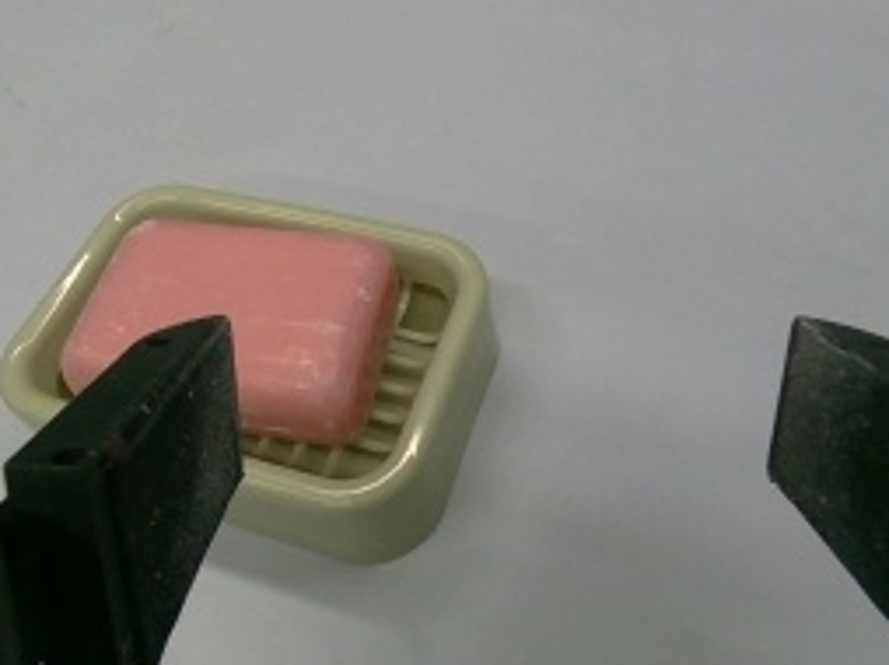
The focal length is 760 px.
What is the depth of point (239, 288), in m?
0.192
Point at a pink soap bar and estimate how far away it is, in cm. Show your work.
Position in the image: (302, 285)
Opposite edges: (96, 288), (383, 351)
Apparent size = √((383 - 96)² + (351 - 288)²) = 294 px
True size ≈ 7.7 cm
Depth = focal length · true size / apparent size = 760 · 7.7 / 294 = 19.9 cm
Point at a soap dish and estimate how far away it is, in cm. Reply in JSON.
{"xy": [348, 502], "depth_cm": 17.2}
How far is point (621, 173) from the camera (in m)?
0.262
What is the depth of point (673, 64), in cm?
29.0
